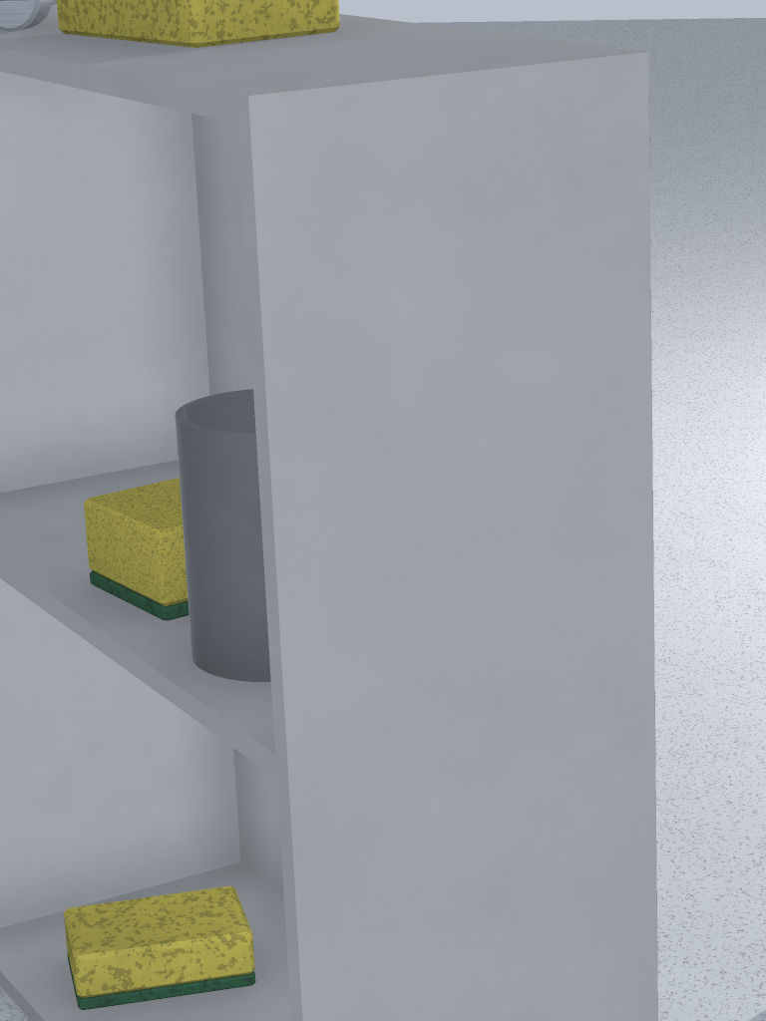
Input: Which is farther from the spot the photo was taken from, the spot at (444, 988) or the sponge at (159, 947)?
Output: The sponge at (159, 947) is more distant.
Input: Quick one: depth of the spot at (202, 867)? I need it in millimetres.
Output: It's about 1287 mm away.
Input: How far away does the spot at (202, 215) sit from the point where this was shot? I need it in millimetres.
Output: It's about 1190 mm away.
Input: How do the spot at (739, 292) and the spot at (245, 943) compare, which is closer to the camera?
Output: I'd say the spot at (245, 943).
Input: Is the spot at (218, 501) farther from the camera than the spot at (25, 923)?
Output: No.
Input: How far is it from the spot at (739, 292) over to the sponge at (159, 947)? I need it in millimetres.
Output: About 1711 mm apart.
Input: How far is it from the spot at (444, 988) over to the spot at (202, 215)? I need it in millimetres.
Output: Best guess: 458 mm.
